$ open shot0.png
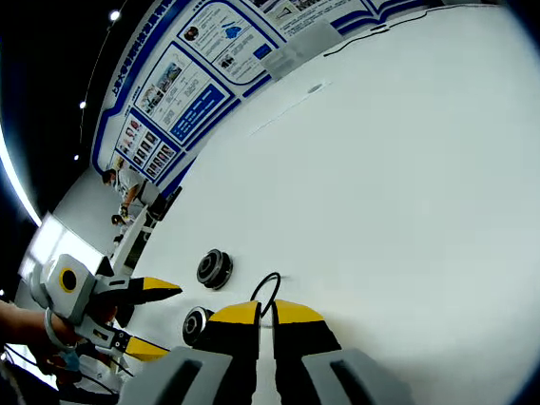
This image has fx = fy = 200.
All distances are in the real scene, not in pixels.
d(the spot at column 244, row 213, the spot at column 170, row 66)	250.2 cm
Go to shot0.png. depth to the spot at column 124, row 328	31.6 cm
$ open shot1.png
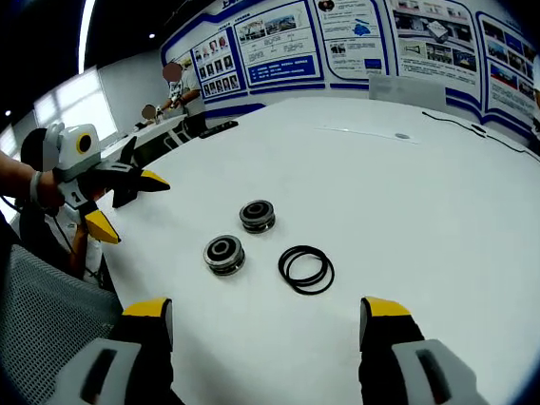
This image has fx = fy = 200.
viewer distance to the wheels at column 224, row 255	18.6 cm
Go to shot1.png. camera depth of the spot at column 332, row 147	39.6 cm
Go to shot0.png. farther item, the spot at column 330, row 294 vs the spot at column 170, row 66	The spot at column 170, row 66
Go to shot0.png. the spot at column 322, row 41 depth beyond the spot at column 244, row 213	46.4 cm
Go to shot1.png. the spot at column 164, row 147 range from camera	199.6 cm
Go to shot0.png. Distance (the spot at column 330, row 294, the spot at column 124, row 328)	50.3 cm
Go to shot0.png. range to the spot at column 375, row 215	12.8 cm
